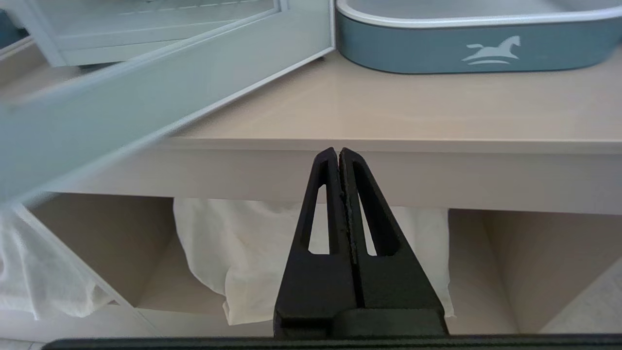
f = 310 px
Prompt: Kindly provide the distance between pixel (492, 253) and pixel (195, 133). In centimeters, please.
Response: About 70.0 cm

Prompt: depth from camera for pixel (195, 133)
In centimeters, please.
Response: About 31.4 cm

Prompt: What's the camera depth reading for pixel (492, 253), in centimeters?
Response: About 71.8 cm

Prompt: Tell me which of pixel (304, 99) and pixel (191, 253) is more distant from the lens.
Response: Pixel (191, 253)

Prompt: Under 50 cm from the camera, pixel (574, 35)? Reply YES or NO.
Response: YES

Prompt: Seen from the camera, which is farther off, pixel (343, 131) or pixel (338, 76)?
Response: Pixel (338, 76)

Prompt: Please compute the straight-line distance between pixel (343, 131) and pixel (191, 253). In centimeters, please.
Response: About 47.2 cm

